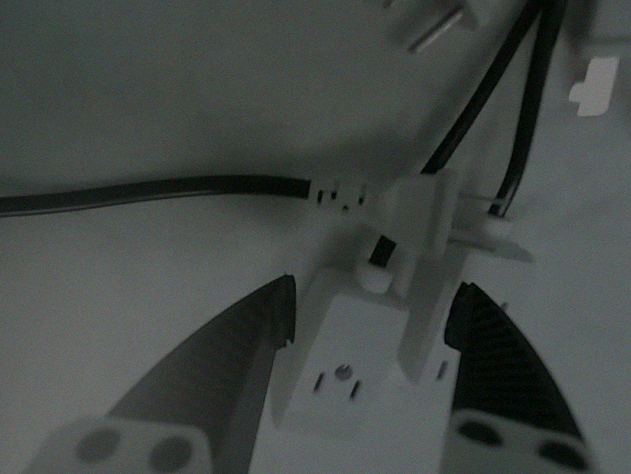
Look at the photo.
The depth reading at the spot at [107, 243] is 5 inches.
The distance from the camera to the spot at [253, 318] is 4 inches.
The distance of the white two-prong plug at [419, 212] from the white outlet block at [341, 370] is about 2 inches.
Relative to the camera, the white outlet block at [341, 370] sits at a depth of 5 inches.
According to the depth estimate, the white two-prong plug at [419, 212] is 5 inches from the camera.
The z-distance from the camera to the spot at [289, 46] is 5 inches.
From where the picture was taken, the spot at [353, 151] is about 5 inches away.
